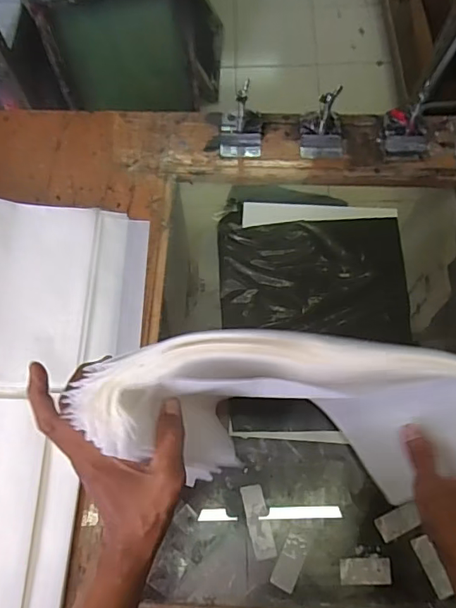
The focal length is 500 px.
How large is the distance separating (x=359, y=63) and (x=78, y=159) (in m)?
1.39

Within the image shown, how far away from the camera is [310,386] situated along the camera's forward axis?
15.35 inches

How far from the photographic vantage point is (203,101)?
1.60 meters

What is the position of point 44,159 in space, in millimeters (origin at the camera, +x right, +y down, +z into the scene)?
(-269, -212, 731)

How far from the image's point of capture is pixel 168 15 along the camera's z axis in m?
1.36

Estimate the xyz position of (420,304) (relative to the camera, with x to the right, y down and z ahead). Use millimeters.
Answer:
(343, 2, 891)

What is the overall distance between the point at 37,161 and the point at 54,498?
47.5 centimetres

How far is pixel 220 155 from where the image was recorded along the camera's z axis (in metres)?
0.73

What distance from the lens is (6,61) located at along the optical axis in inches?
50.34

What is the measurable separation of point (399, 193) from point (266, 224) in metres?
0.59

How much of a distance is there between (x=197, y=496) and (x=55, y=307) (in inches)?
11.56

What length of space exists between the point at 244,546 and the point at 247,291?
12.20 inches

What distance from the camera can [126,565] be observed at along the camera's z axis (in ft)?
1.18

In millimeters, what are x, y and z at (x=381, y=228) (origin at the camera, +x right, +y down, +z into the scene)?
(208, -102, 683)

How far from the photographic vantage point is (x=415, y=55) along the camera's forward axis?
1.57 meters

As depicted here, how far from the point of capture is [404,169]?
72.0 centimetres

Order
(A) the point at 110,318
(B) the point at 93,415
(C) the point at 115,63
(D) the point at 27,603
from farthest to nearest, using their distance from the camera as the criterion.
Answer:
(C) the point at 115,63
(A) the point at 110,318
(D) the point at 27,603
(B) the point at 93,415

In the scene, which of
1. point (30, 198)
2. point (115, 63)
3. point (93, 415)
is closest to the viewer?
point (93, 415)

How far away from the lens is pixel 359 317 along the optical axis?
643 millimetres

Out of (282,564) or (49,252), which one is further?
(49,252)

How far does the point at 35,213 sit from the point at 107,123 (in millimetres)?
189

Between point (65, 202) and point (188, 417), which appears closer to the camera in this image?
point (188, 417)

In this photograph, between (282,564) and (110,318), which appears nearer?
(282,564)
